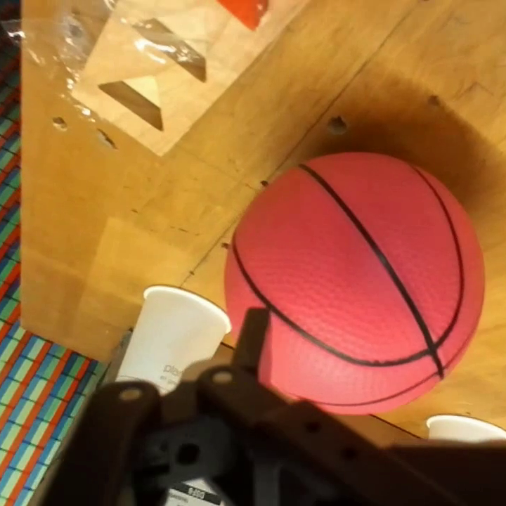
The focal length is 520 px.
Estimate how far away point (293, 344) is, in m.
0.193
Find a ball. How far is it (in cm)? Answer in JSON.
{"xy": [356, 255], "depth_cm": 19.0}
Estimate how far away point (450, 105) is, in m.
0.218
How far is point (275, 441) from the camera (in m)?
0.088
